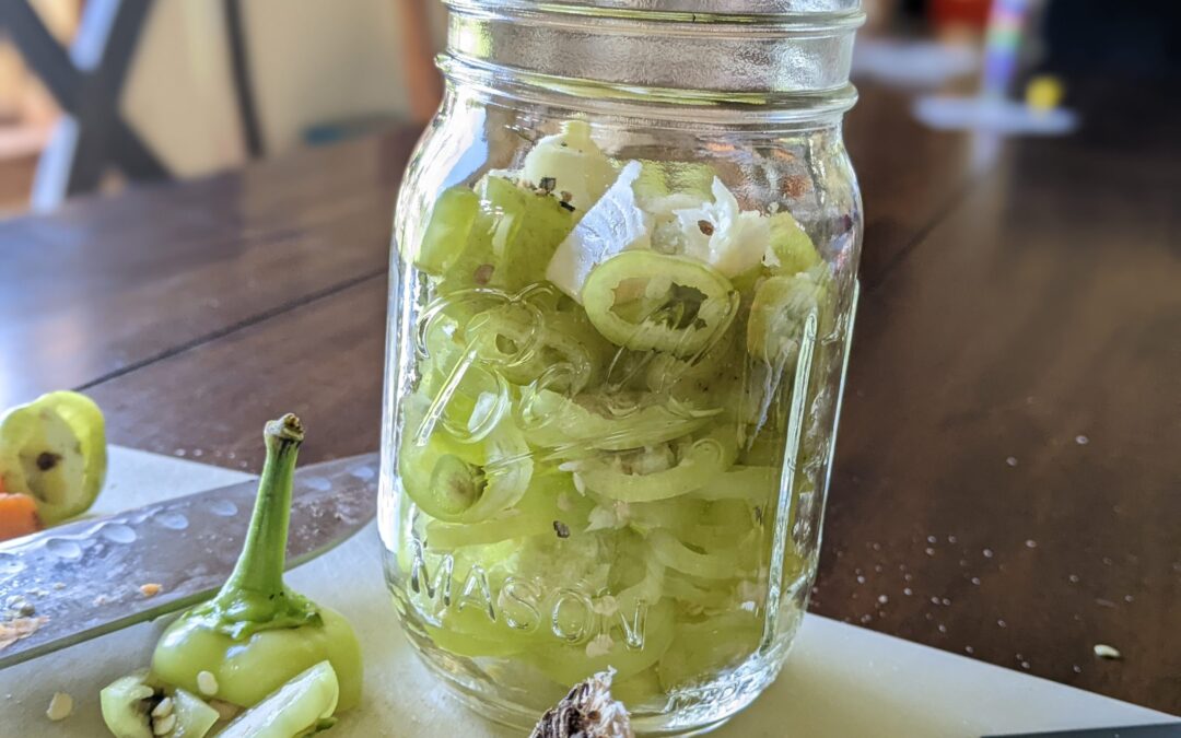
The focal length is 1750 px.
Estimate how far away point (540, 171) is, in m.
0.30
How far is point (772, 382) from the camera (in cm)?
29.9
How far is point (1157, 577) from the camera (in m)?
0.37
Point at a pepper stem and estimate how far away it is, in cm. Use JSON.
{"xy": [267, 522], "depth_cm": 30.2}
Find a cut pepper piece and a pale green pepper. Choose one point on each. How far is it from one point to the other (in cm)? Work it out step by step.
Cut pepper piece: pixel (659, 303), depth ≈ 28.6 cm
Pale green pepper: pixel (260, 608), depth ≈ 30.1 cm
Difference across the image ≈ 8.6 cm
Depth difference = 30.1 − 28.6 = 1.5 cm
Distance = √(difference across the image² + depth difference²) = √(8.6² + 1.5²) = 8.7 cm
